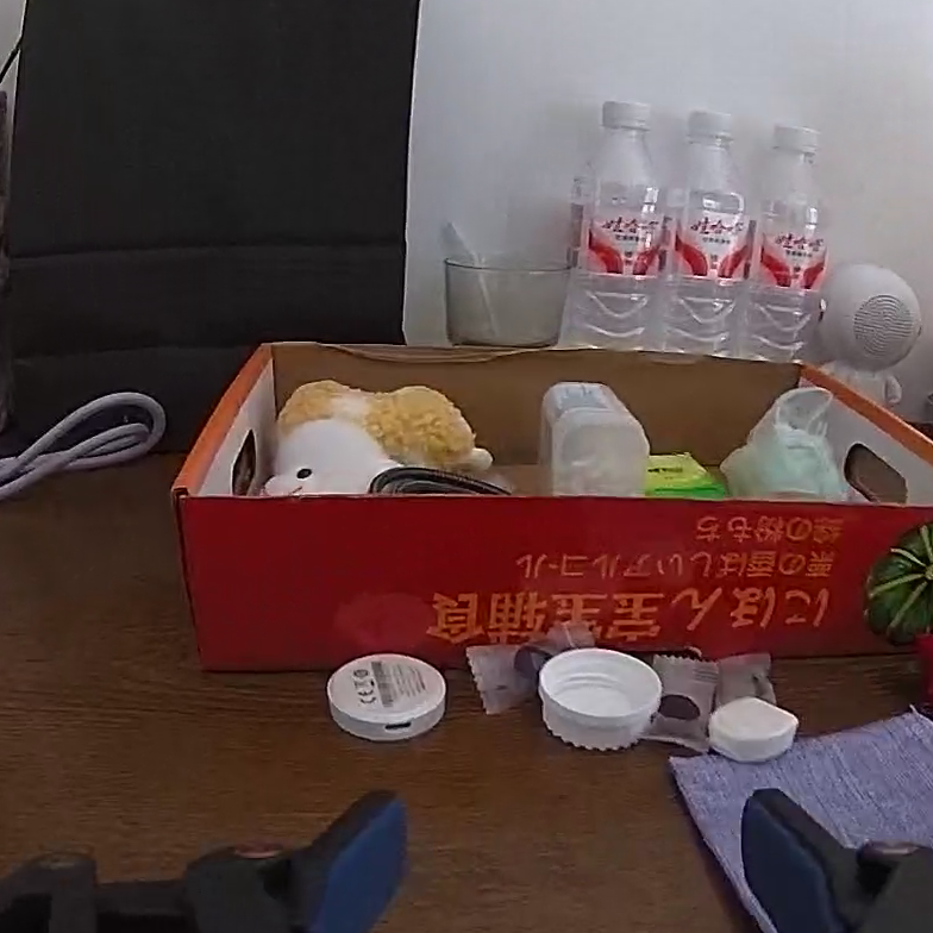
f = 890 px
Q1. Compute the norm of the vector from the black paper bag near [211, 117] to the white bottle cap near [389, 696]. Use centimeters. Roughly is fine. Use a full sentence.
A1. The white bottle cap near [389, 696] lies at a distance from the black paper bag near [211, 117] of about 37 cm.

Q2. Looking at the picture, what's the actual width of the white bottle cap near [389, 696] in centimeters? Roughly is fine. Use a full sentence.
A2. The white bottle cap near [389, 696] has a width of 4 cm.

